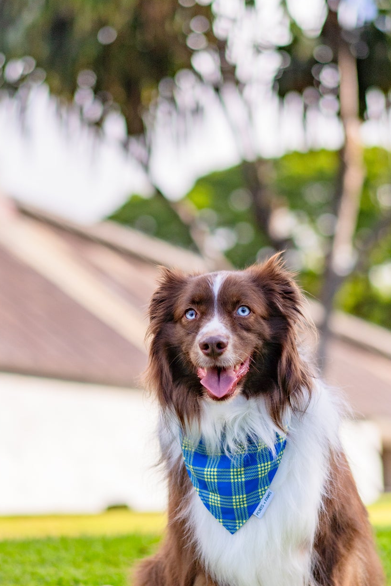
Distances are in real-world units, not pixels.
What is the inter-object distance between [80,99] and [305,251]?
15.5 metres

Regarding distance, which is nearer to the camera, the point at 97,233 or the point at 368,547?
the point at 368,547

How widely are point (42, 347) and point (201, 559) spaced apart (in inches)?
363

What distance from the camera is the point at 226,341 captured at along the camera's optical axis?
9.00ft

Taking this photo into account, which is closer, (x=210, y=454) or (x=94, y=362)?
(x=210, y=454)

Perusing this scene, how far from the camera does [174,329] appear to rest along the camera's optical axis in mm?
3010

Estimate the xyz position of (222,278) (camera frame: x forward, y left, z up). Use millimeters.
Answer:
(2919, -93, 51)

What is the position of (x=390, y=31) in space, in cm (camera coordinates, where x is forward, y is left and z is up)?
(1059, -245, 328)

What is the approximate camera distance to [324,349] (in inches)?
401

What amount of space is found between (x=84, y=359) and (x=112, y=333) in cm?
144

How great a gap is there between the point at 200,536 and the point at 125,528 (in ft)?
14.9

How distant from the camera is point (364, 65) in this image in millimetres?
10788

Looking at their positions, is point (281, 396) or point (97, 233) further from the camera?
point (97, 233)

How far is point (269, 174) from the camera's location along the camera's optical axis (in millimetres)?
11306

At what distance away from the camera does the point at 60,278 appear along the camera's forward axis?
14761mm

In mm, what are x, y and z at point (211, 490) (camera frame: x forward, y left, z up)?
(2806, -53, -655)

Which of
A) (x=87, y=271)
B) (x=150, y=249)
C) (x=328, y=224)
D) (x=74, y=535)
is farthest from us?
(x=328, y=224)

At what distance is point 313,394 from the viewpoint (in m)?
2.94

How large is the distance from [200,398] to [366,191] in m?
23.2

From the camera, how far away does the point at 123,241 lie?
18831 mm

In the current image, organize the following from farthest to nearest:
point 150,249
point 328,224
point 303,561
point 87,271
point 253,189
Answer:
point 328,224 > point 150,249 > point 87,271 > point 253,189 > point 303,561

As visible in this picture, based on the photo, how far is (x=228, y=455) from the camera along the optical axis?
9.29ft

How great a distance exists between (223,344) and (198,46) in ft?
26.9
